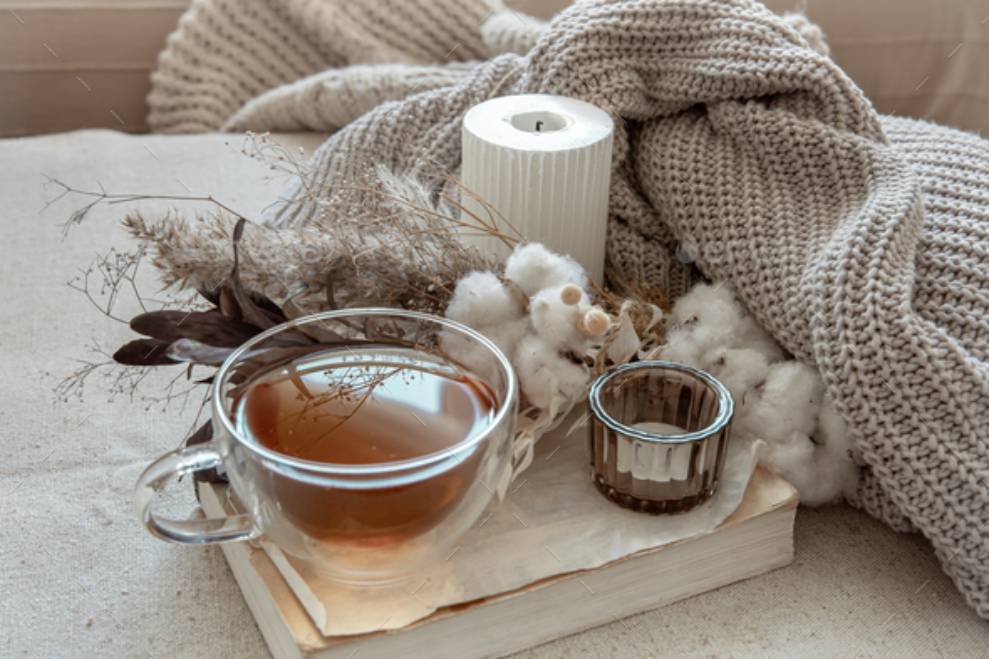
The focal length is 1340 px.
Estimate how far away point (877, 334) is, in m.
0.514
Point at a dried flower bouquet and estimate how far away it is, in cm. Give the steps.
Location: (366, 270)
Opposite edges: (69, 225), (662, 316)
Apparent size = √((662 - 69)² + (316 - 225)²) = 600 px
Real size ≈ 24.9 cm
Distance = focal length · real size / apparent size = 1340 · 24.9 / 600 = 55.6 cm
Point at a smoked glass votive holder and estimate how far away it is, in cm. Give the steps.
Location: (659, 436)
Opposite edges: (649, 512), (667, 363)
Apparent size = √((667 - 649)² + (512 - 363)²) = 150 px
Real size ≈ 5.9 cm
Distance = focal length · real size / apparent size = 1340 · 5.9 / 150 = 52.7 cm
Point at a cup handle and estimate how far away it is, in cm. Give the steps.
Location: (188, 527)
Opposite edges: (151, 465), (233, 540)
Apparent size = √((233 - 151)² + (540 - 465)²) = 111 px
Real size ≈ 3.9 cm
Distance = focal length · real size / apparent size = 1340 · 3.9 / 111 = 47.1 cm
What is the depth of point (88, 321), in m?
0.688
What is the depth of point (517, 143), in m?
0.579
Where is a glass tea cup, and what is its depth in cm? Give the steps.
Location: (352, 443)
Opposite edges: (134, 500), (517, 396)
Apparent size = √((517 - 134)² + (500 - 396)²) = 397 px
Real size ≈ 14.1 cm
Distance = focal length · real size / apparent size = 1340 · 14.1 / 397 = 47.6 cm
